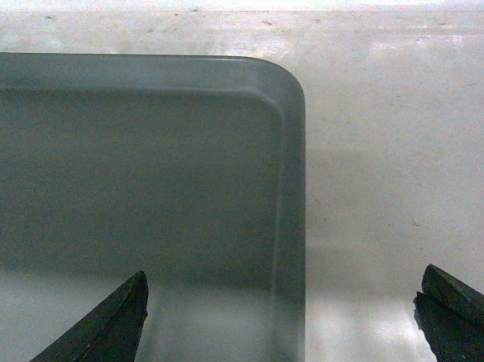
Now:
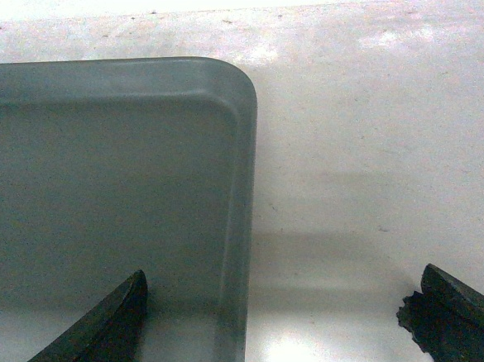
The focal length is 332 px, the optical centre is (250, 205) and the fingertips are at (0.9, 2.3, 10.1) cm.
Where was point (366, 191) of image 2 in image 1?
[401, 189]
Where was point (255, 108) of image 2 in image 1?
[303, 109]
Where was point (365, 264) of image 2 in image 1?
[399, 254]
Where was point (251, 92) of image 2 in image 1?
[299, 94]
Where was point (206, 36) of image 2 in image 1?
[247, 36]
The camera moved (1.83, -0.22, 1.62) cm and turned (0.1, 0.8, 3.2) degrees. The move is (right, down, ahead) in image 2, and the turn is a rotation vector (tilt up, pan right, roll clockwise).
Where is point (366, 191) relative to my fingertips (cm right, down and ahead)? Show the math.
In image 1: (401, 189)
Lens distortion: small
Without the rotation = (401, 189) rotated by (-0.1, -0.8, -3.2) degrees = (394, 181)
Shift in x = 394 - 366 = 28 px
Pixels from centre = 394 - 250 = 144 px
Depth = (focal length * move right - pixels from centre * move ahead) / shift = (332 * 1.83 - 144 * 1.62) / 28 = (607.56 - 233.28) / 28 = 374.28 / 28 = 13.4 cm
Right of the camera = (x - centre x) * depth / focal length = (366 - 250) * 13.4 / 332 = 4.7 cm
Down from the camera = (y - centre y) * depth / focal length = (191 - 205) * 13.4 / 332 = -0.6 cm
Offset = (right, down, depth) - fingertips = (4.7, -0.6, 13.4) - (0.9, 2.3, 10.1) = (3.8, -2.9, 3.3) cm
Between the fingers? no
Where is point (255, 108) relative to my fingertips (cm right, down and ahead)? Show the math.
In image 1: (303, 109)
Lens distortion: small
Without the rotation = (303, 109) rotated by (-0.1, -0.8, -3.2) degrees = (293, 107)
Shift in x = 293 - 255 = 38 px
Pixels from centre = 293 - 250 = 43 px
Depth = (focal length * move right - pixels from centre * move ahead) / shift = (332 * 1.83 - 43 * 1.62) / 38 = (607.56 - 69.66) / 38 = 537.9 / 38 = 14.2 cm
Right of the camera = (x - centre x) * depth / focal length = (255 - 250) * 14.2 / 332 = 0.2 cm
Down from the camera = (y - centre y) * depth / focal length = (108 - 205) * 14.2 / 332 = -4.1 cm
Offset = (right, down, depth) - fingertips = (0.2, -4.1, 14.2) - (0.9, 2.3, 10.1) = (-0.7, -6.4, 4.1) cm
Between the fingers? no
